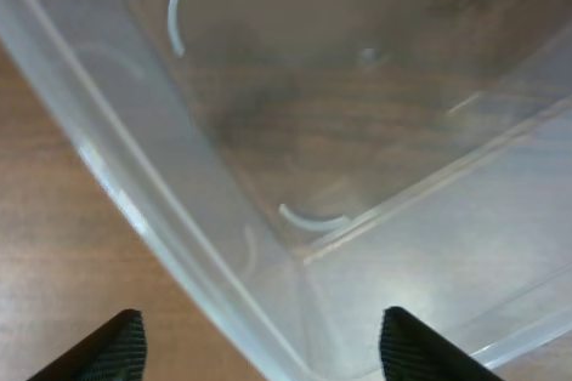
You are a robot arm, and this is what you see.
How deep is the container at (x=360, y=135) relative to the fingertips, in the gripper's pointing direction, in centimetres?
about 13 centimetres
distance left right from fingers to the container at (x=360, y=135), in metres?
right by 0.05 metres
